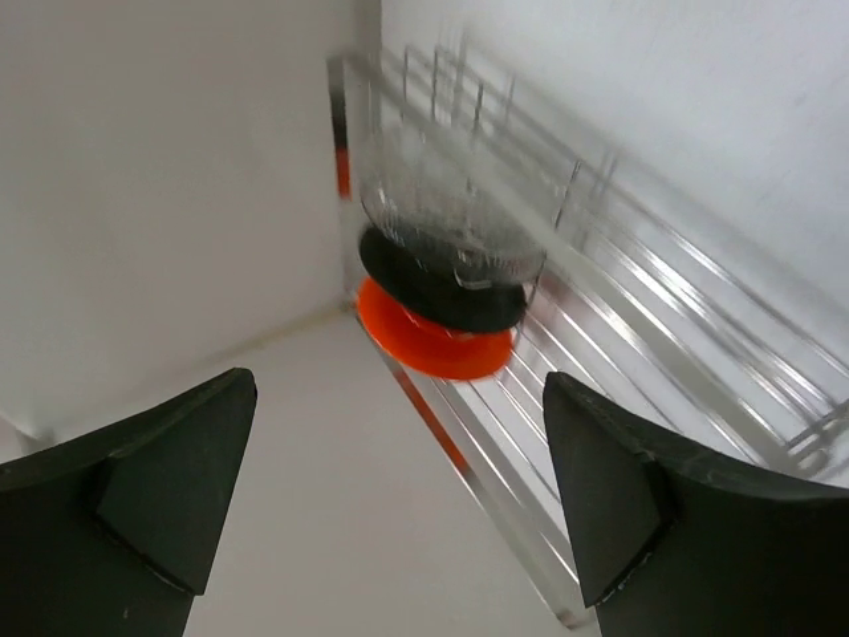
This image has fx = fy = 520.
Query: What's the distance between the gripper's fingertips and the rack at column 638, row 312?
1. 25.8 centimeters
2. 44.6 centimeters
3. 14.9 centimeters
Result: 1
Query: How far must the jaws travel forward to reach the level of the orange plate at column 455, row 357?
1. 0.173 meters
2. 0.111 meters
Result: 1
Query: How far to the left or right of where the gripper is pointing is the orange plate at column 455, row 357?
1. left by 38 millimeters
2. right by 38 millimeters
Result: 2
